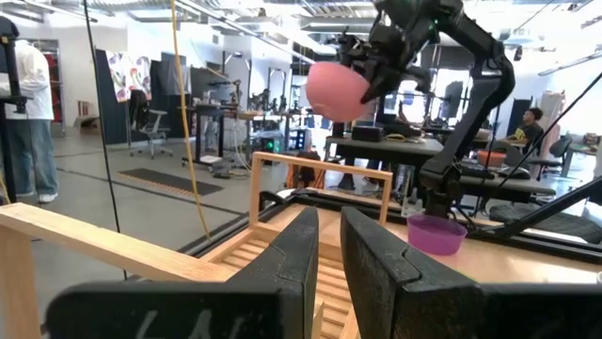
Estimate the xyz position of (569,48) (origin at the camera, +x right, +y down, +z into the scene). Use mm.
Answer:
(3517, -1636, 3985)

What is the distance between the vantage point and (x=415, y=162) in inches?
42.73

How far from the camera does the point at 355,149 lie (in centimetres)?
113.8

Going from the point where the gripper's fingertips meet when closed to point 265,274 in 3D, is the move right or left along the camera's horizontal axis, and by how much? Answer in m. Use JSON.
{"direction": "left", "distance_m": 0.018}

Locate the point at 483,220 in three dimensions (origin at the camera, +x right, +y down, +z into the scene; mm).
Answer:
(467, 126, 787)

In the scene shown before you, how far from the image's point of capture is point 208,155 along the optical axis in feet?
13.990

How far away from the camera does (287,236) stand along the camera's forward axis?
81 mm

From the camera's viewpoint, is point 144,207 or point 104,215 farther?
point 144,207

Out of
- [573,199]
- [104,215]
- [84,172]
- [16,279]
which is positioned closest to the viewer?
[16,279]

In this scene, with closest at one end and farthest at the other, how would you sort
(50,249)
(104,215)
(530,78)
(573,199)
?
(573,199)
(50,249)
(104,215)
(530,78)

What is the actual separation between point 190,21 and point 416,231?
496.4 cm

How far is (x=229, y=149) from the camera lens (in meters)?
4.301

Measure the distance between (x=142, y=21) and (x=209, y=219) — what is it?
11.935 ft

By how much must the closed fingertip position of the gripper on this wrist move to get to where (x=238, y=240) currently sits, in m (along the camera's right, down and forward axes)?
(-0.127, 0.103, 0.436)

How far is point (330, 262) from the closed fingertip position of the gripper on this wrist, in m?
0.432

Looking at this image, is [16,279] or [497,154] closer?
[16,279]

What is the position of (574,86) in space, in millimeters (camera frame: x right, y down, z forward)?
(3621, -1152, 4030)

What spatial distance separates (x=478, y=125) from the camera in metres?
0.722

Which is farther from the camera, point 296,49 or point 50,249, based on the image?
point 296,49

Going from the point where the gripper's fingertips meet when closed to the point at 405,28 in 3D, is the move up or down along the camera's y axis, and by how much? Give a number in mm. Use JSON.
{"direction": "up", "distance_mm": 292}

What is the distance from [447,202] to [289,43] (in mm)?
4463

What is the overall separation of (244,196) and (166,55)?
2.876 m

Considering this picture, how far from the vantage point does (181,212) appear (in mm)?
2804

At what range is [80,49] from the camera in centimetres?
453.1

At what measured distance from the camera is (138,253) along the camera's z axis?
0.571 ft

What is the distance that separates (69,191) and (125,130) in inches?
53.82

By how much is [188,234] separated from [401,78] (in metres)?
2.233
